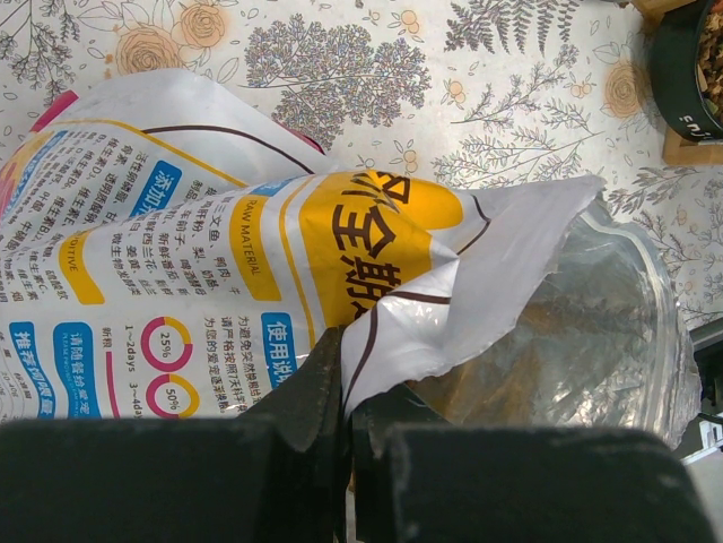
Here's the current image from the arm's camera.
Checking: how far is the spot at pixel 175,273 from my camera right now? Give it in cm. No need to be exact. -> 15 cm.
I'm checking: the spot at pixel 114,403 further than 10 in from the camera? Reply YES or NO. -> NO.
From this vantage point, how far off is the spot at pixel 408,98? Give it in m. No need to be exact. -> 0.36 m.
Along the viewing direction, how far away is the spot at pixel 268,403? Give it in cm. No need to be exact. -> 9 cm.
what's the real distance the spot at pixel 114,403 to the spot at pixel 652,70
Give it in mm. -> 450 mm.
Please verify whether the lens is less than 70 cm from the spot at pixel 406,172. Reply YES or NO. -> YES.
